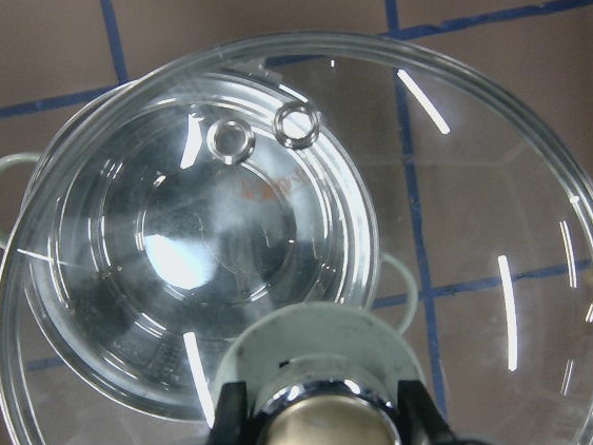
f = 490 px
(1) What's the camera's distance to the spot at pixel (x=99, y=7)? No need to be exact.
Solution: approx. 42 centimeters
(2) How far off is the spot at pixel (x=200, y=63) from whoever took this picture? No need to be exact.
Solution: approx. 17 centimeters
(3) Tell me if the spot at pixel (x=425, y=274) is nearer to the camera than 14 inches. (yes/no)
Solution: no
